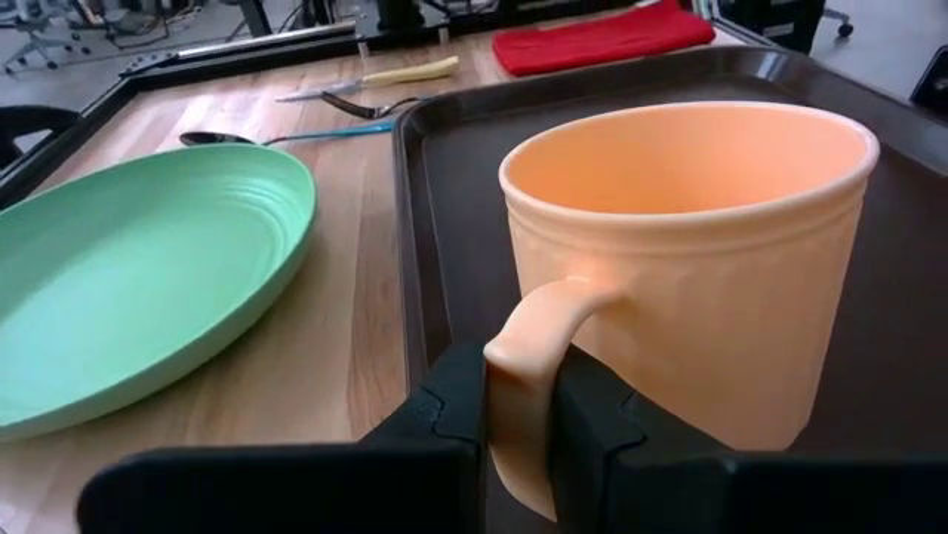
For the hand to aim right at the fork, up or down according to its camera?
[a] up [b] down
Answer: [a] up
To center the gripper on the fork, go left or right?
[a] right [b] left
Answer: [b] left
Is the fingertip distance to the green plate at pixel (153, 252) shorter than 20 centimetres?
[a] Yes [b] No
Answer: [b] No
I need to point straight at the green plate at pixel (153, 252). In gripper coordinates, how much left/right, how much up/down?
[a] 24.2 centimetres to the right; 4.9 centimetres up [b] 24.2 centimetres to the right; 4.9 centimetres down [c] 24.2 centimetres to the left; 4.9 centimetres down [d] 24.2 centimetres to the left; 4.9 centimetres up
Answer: [c] 24.2 centimetres to the left; 4.9 centimetres down
